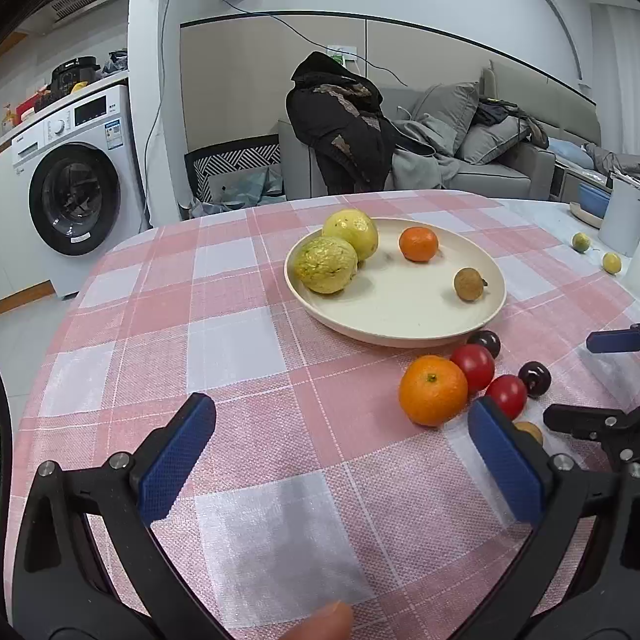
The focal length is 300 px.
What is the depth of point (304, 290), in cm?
26.2
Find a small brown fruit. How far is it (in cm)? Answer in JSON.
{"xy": [467, 283], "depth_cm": 24.6}
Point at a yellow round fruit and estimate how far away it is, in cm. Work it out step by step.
Location: (350, 225)
Edges: (330, 215), (377, 247)
Apparent size = sqrt((377 - 330)^2 + (247 - 215)^2) = 57 px
Real size: about 5.4 cm
Distance from the camera = focal length * real size / apparent size = 300 * 5.4 / 57 = 28.4 cm
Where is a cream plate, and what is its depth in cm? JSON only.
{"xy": [397, 301], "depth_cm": 25.9}
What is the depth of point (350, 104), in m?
0.853
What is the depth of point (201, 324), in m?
0.241
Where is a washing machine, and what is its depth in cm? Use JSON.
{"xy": [96, 214], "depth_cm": 90.9}
